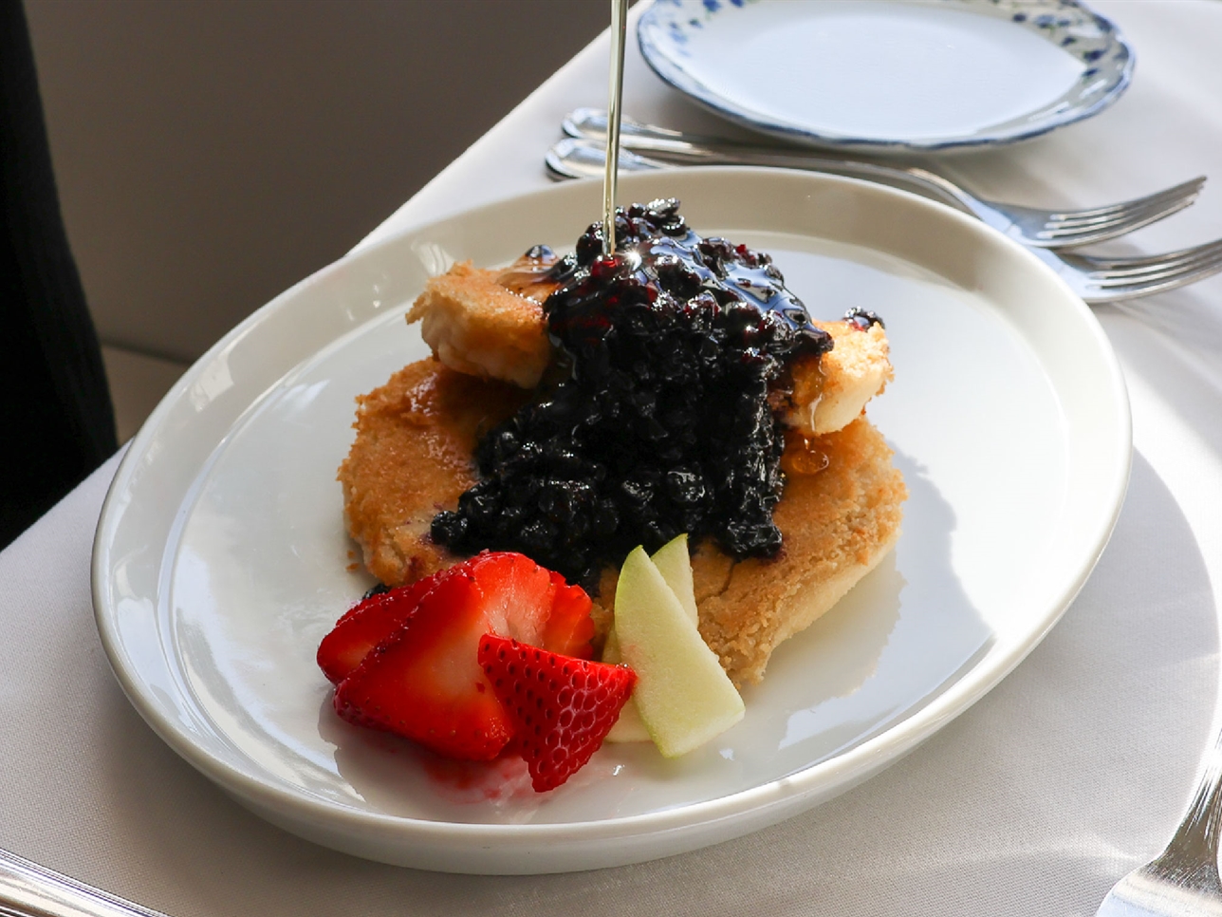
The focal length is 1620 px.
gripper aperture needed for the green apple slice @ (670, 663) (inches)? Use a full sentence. The physical width of the green apple slice @ (670, 663) comes out to 0.6 inches.
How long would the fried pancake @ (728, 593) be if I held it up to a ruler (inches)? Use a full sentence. From one end to the other, the fried pancake @ (728, 593) is roughly 5.3 inches.
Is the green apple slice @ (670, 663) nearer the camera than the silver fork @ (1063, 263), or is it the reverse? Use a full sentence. Comparing the green apple slice @ (670, 663) with the silver fork @ (1063, 263), the nearer to the camera is the green apple slice.
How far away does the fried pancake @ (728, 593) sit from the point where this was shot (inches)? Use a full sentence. Measured from the camera, the fried pancake @ (728, 593) is 15.2 inches away.
